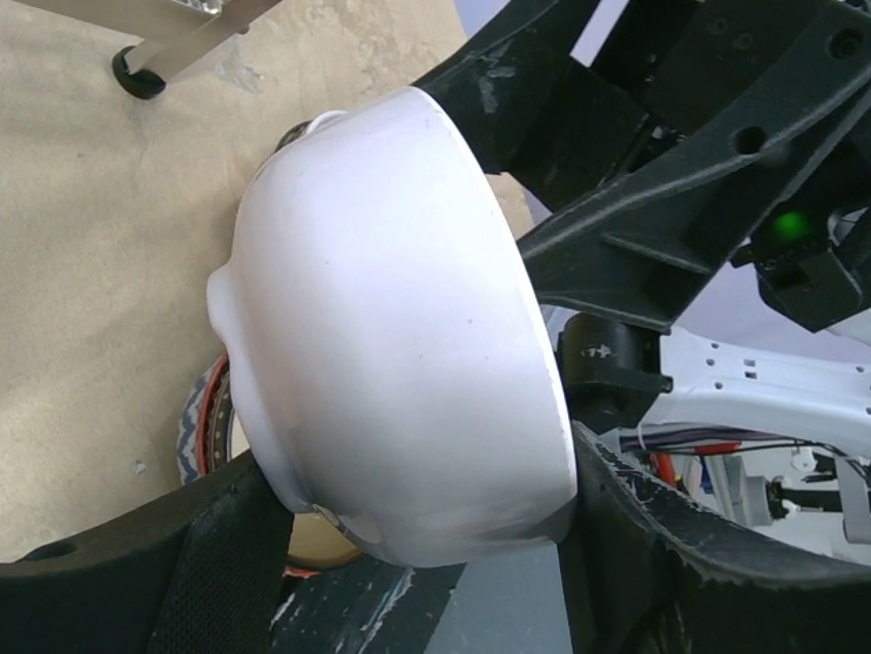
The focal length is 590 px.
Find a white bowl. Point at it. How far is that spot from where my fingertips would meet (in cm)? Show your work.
Where the fingertips would meet: at (436, 435), depth ≈ 14.8 cm
White bowl: at (374, 307), depth ≈ 9.3 cm
Ahead = object depth − fingertip depth = 9.3 − 14.8 = -5.5 cm
Right of the fingertips ≈ -0.7 cm
Down from the fingertips ≈ -2.9 cm
Total distance = √(ahead² + right² + down²) = √((-5.5)² + (-0.7)² + (-2.9)²) = 6.3 cm
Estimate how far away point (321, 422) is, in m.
0.098
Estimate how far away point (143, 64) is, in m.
0.273
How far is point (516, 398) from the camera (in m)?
0.095
